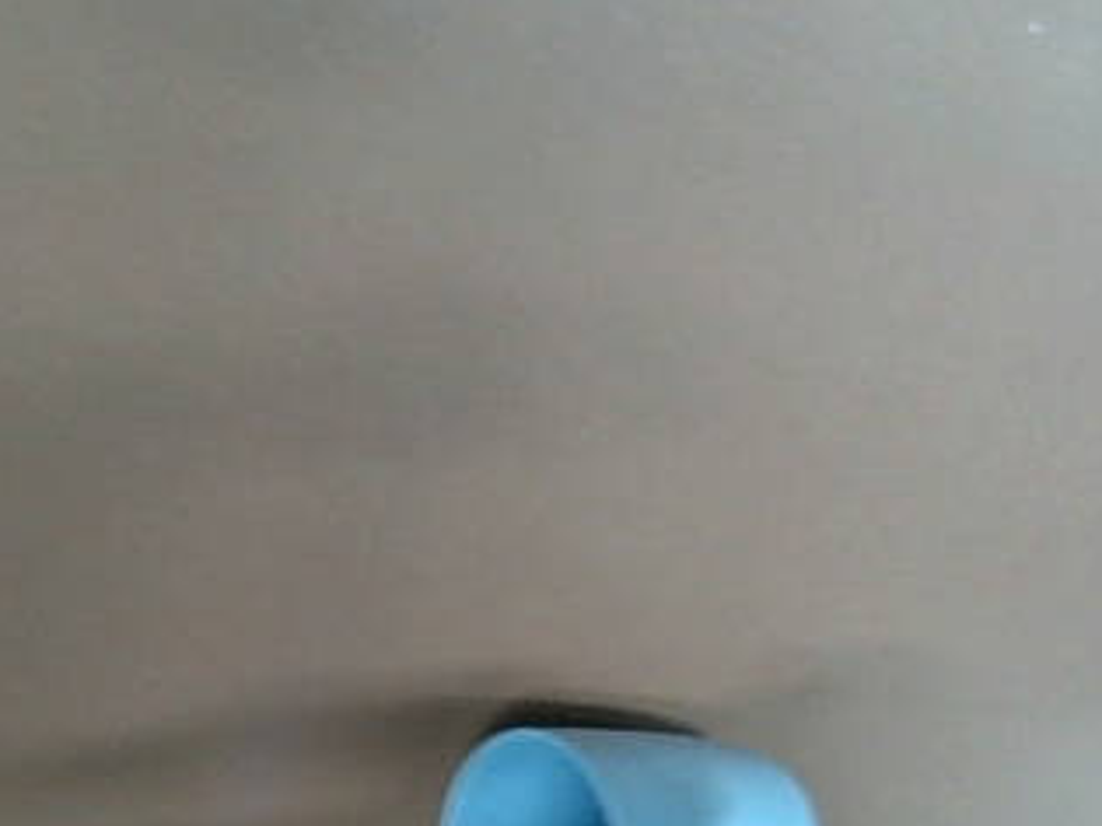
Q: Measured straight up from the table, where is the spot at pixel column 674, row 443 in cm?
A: 0.0 cm
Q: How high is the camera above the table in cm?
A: 26.5 cm
